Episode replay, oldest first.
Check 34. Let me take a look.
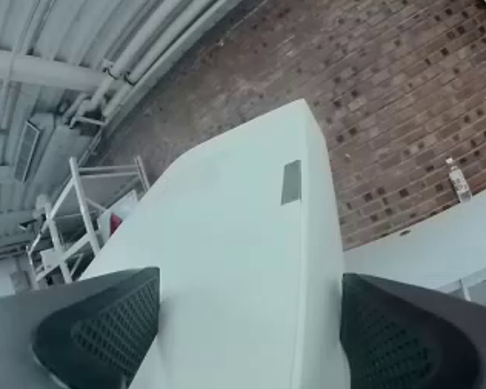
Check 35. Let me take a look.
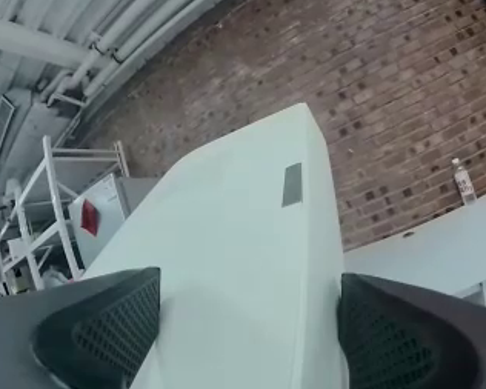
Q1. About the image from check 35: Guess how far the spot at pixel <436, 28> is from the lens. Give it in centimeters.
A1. 80.5 cm

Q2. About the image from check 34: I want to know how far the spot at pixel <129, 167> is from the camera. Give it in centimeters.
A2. 197.3 cm

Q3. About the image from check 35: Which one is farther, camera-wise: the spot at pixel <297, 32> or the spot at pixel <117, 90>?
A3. The spot at pixel <117, 90>

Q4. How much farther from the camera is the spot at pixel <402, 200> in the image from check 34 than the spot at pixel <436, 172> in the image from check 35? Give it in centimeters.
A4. 14.1 cm

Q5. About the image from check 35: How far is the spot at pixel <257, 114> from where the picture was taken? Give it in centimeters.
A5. 131.0 cm

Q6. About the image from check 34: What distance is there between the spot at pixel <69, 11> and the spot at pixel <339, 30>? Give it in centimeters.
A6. 194.2 cm

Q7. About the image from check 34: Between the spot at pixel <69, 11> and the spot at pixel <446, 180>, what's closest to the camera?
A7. The spot at pixel <446, 180>

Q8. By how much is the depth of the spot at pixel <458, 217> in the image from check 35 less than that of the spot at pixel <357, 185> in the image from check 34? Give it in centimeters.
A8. 37.1 cm

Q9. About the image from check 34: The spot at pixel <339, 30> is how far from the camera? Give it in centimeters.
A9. 108.0 cm

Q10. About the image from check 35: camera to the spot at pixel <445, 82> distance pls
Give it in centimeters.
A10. 84.4 cm

